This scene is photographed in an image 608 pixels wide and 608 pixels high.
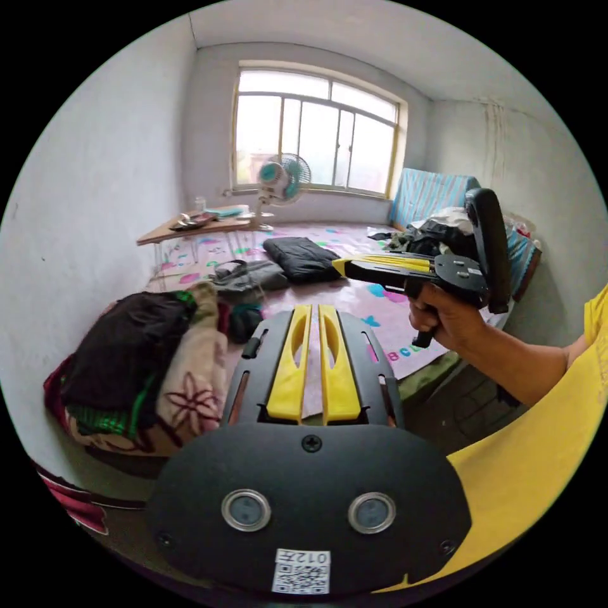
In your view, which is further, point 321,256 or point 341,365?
point 321,256

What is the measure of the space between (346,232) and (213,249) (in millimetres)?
1617

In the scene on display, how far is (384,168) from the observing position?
8.063 feet

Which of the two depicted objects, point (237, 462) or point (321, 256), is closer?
point (237, 462)

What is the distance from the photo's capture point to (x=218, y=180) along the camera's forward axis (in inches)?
75.23

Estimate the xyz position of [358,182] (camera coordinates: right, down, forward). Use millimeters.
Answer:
(896, -2205, 2545)

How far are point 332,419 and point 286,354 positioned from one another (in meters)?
0.037

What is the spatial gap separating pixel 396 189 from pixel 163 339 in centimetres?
365.8

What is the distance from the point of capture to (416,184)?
6.695 feet

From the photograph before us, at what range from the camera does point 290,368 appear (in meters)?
0.079

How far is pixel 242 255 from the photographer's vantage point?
1.374 meters

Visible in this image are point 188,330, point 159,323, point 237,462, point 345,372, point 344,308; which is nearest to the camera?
point 237,462

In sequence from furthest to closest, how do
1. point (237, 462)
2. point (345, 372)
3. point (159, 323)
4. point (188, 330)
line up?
point (188, 330) > point (159, 323) > point (345, 372) > point (237, 462)

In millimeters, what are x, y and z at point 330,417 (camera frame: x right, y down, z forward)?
(9, 41, 61)

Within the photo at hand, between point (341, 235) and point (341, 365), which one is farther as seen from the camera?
point (341, 235)

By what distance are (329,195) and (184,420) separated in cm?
301.6

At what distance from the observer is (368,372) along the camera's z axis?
7.6 cm

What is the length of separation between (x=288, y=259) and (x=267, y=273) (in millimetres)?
177

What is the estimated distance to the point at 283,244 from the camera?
4.048 feet

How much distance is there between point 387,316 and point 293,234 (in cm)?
154.8

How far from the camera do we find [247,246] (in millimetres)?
1550

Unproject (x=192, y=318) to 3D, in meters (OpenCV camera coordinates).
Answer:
(-0.328, 0.025, 0.449)

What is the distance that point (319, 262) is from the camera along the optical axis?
3.332 feet
